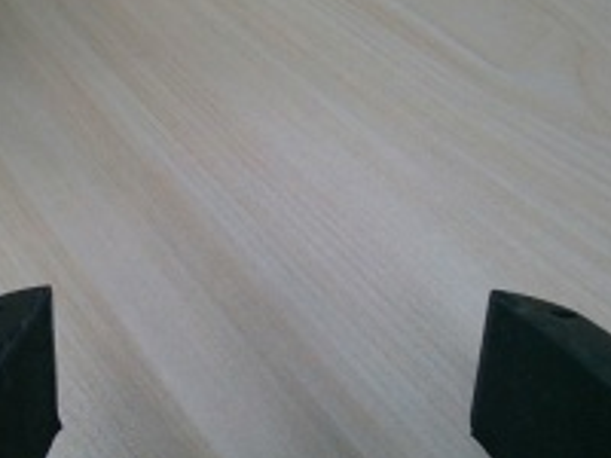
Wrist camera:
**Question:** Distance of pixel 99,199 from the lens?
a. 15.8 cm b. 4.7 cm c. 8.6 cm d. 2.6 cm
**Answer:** a.

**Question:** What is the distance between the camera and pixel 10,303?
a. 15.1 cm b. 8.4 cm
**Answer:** b.

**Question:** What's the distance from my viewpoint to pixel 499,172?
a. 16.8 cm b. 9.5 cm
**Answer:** a.

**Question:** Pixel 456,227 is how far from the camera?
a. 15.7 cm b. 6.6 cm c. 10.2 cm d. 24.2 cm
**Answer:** a.

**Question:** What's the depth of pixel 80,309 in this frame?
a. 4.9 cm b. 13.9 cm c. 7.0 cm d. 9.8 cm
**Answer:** b.

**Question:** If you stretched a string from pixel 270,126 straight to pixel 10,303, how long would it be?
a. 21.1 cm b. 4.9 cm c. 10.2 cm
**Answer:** c.

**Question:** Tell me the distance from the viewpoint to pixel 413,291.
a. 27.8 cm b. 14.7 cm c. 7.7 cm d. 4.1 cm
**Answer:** b.

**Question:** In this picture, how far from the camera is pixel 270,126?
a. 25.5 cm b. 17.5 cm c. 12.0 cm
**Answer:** b.

